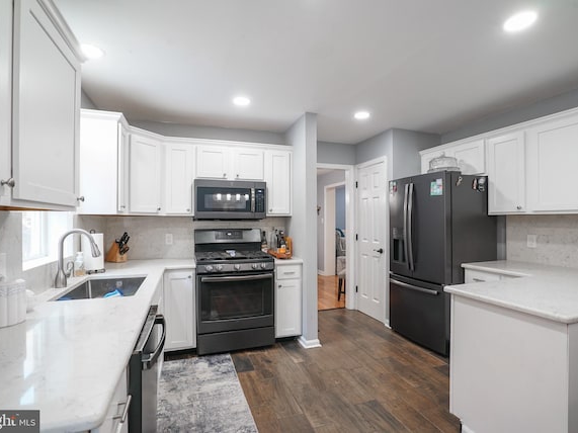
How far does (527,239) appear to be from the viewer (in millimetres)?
2967

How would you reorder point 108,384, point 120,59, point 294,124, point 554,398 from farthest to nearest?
1. point 294,124
2. point 120,59
3. point 554,398
4. point 108,384

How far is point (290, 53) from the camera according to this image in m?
2.10

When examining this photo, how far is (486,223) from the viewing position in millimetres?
3066

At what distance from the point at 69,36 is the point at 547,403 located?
112 inches

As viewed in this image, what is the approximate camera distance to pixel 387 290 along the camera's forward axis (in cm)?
382

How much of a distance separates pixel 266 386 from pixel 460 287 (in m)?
1.67

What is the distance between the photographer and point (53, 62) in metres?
1.26

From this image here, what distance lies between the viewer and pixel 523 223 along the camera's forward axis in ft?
9.86

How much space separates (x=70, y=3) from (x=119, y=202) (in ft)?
4.76

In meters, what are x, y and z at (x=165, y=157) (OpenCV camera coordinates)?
(-1.32, -0.63, 3.23)

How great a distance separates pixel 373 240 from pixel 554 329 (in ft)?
8.84

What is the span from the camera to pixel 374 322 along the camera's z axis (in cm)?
395

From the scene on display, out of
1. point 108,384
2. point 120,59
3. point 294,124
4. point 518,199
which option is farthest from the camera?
point 294,124

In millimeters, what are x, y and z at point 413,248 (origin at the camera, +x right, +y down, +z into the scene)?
(1332, 341, 3185)

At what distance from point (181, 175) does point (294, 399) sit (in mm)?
2419

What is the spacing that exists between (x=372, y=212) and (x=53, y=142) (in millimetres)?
3570

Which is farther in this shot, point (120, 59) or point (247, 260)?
point (247, 260)

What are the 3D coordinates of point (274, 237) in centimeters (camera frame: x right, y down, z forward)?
(-18, 27, 390)

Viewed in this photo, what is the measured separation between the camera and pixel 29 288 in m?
1.77

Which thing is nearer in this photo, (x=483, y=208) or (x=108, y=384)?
(x=108, y=384)

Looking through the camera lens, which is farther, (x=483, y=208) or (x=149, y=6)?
(x=483, y=208)

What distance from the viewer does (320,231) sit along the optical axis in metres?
7.33
